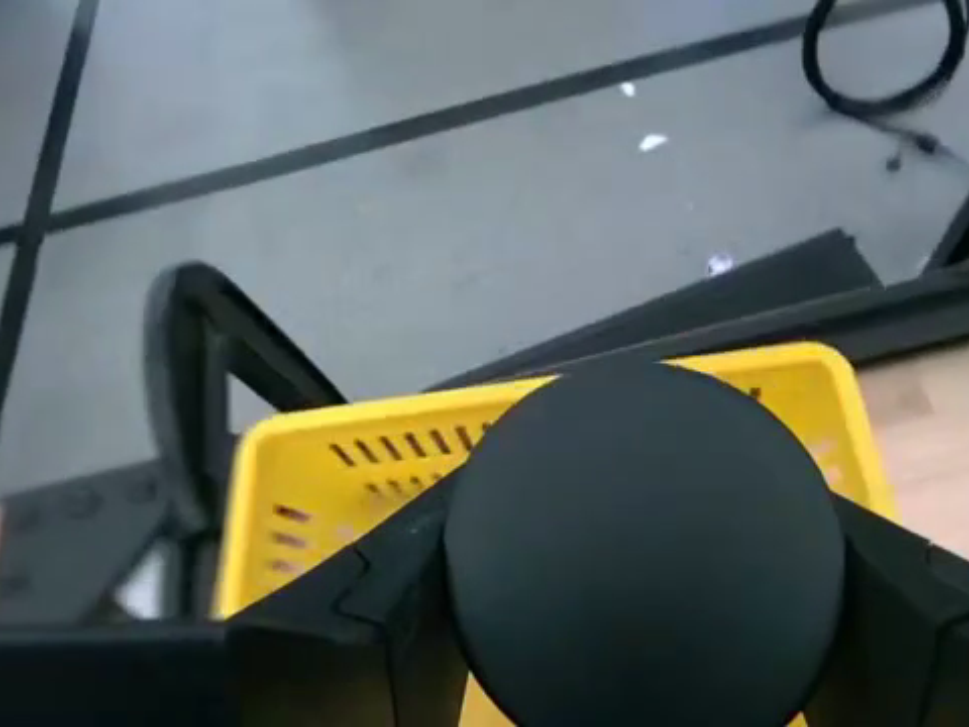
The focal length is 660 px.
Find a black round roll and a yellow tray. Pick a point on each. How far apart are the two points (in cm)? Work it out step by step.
Black round roll: at (642, 538), depth ≈ 7.4 cm
Yellow tray: at (338, 463), depth ≈ 18.0 cm
Gap in the image plane ≈ 6.9 cm
Depth gap = 18.0 − 7.4 = 10.6 cm
Total distance = √(gap in the image plane² + depth gap²) = √(6.9² + 10.6²) = 12.6 cm
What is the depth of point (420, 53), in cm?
152.4
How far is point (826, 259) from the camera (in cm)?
58.9
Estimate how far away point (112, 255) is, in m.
1.37
